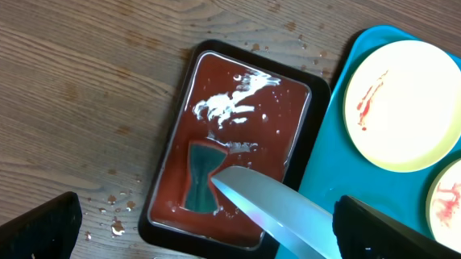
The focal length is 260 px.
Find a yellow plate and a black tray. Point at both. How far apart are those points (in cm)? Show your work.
Yellow plate: pixel (404, 94), depth ≈ 38.5 cm
Black tray: pixel (167, 238), depth ≈ 36.4 cm
Offset in the image plane ≈ 40.4 cm
Depth offset = 38.5 - 36.4 = 2.1 cm
Total distance = √(offset in the image plane² + depth offset²) = √(40.4² + 2.1²) = 40.5 cm
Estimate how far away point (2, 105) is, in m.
0.340
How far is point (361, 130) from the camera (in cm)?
38.2
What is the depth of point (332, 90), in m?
0.378
